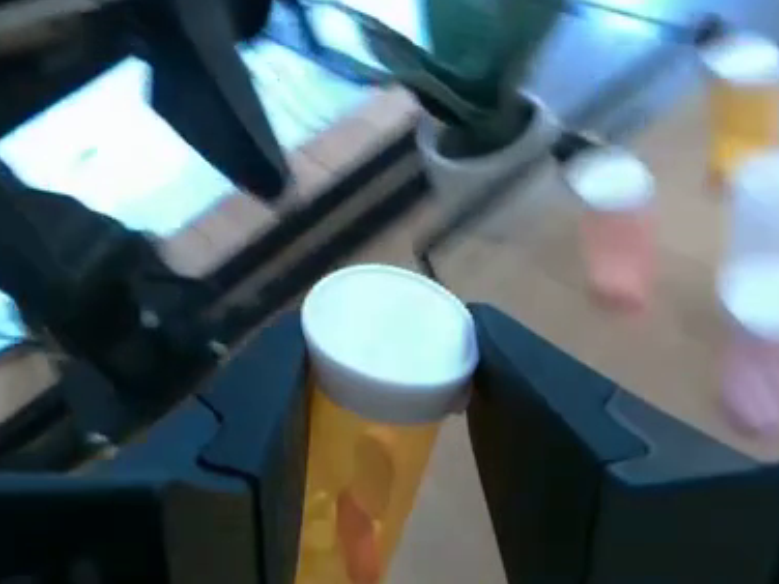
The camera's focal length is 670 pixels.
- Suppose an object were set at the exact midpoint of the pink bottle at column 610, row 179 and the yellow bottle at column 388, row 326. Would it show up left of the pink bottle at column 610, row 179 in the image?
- yes
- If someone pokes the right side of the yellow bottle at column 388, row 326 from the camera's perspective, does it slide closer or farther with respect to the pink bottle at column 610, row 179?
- farther
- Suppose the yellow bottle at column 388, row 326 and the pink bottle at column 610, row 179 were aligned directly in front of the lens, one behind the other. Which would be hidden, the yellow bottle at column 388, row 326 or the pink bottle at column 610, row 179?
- the pink bottle
